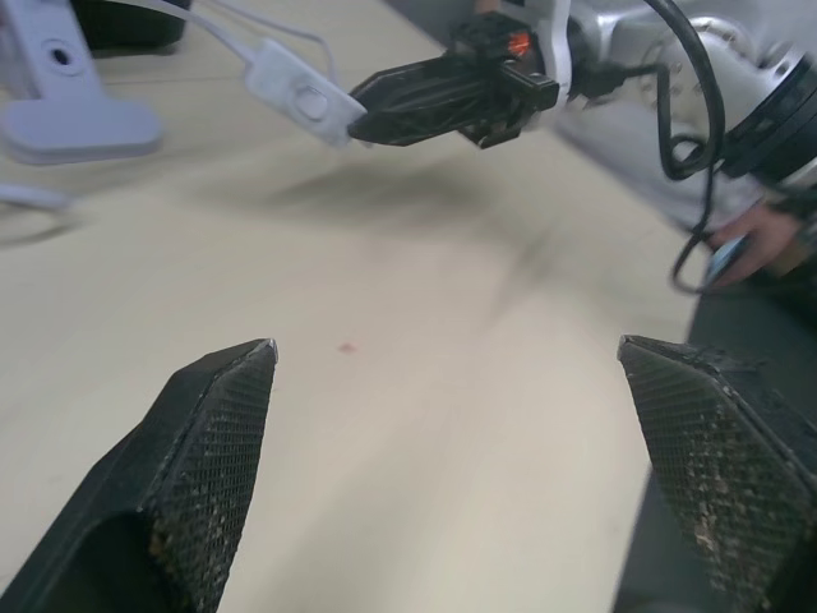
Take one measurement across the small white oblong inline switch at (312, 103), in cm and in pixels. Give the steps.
Actual size ≈ 1.6 cm
Edges: (299, 90), (325, 116)
Size in pixels = √((325 − 299)² + (116 − 90)²) = 37 px
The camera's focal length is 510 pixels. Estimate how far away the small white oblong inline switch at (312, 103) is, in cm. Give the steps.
Distance = focal length × actual size ÷ size in pixels = 510 × 1.6 ÷ 37 = 22.1 cm
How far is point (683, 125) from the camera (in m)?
0.293
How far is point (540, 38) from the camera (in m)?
0.259
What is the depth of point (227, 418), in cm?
7.5
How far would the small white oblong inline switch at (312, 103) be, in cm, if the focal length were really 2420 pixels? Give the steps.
Distance = focal length × actual size ÷ size in pixels = 2420 × 1.6 ÷ 37 = 104.6 cm
